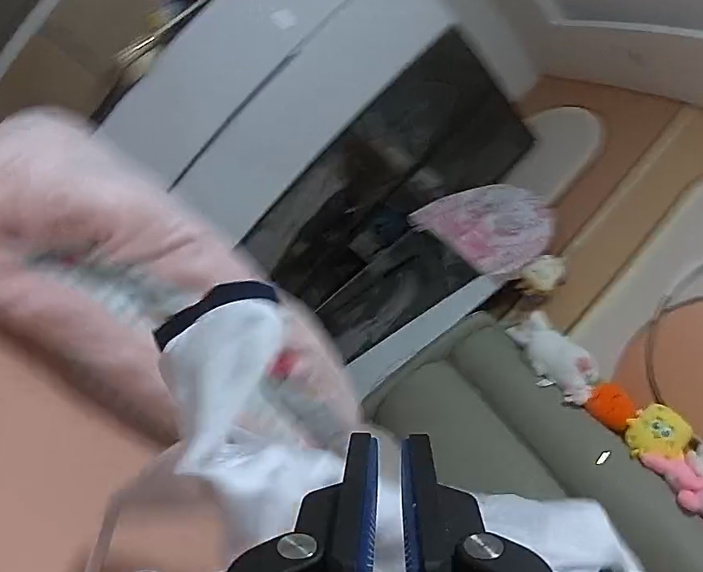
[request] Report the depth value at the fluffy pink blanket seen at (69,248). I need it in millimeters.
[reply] The camera is 689 mm from the fluffy pink blanket seen at (69,248).
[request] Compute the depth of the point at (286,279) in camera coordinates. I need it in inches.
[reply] It's 89.8 in away.
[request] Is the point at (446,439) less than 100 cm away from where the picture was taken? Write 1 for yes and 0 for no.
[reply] 0
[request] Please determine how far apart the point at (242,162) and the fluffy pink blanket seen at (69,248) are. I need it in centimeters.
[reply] Around 132.7 cm, point to point.
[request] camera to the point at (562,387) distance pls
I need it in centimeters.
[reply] Depth: 140.5 cm.
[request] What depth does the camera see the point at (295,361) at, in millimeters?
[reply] Depth: 891 mm.
